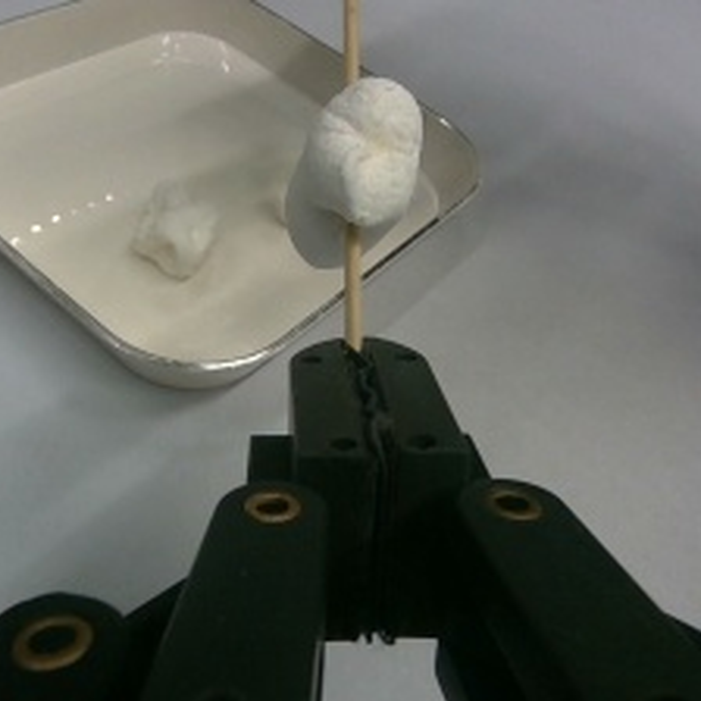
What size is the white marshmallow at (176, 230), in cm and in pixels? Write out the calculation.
True span: about 2.0 cm
Endpoints: (160, 263), (192, 198)
Span in the image = sqrt((192 - 160)^2 + (263 - 198)^2) = 72 px
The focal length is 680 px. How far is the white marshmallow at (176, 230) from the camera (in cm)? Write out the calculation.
Depth = focal length * true span / span in the image = 680 * 2.0 / 72 = 18.9 cm
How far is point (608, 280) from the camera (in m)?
0.23
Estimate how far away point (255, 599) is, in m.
0.06
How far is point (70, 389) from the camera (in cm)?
17.0
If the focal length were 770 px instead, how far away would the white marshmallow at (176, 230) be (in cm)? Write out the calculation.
Depth = focal length * true span / span in the image = 770 * 2.0 / 72 = 21.4 cm
